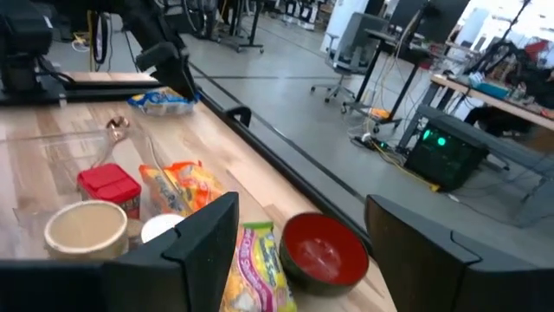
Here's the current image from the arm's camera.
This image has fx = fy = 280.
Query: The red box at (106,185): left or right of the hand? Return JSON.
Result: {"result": "left"}
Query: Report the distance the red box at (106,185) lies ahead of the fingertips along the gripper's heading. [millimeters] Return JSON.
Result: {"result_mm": 193}
